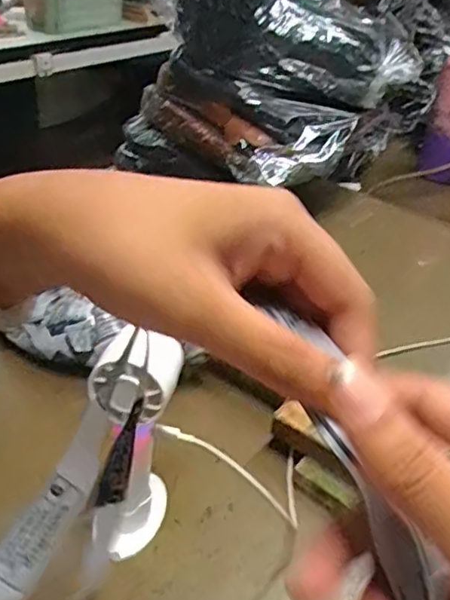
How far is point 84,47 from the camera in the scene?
5.426 ft

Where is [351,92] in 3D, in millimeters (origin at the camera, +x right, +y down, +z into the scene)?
(157, -257, 729)

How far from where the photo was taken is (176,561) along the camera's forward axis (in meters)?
0.426

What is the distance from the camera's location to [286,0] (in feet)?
2.312

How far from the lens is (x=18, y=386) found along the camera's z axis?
0.591 m

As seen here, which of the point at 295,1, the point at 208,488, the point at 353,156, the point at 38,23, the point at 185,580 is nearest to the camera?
the point at 185,580

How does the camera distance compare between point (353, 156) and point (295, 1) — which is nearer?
point (295, 1)

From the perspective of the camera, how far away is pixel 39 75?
4.951ft

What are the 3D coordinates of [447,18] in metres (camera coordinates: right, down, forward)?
(0.402, -0.509, 1.062)

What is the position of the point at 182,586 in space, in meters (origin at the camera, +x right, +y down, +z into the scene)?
(-0.029, 0.193, 0.416)

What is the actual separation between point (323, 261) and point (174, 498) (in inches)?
12.94

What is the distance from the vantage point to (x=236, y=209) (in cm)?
18.1

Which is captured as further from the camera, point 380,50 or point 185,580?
point 380,50

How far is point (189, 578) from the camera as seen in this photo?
0.420 metres

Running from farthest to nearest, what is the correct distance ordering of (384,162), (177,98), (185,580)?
(384,162), (177,98), (185,580)

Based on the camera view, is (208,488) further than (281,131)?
No

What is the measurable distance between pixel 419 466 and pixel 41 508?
14.8 cm

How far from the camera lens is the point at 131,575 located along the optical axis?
41.4 centimetres

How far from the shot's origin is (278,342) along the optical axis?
173 millimetres

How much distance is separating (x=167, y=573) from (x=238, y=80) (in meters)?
0.562

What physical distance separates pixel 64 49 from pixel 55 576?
63.41 inches

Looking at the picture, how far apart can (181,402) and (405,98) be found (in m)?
0.810

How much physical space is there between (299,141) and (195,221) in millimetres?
571
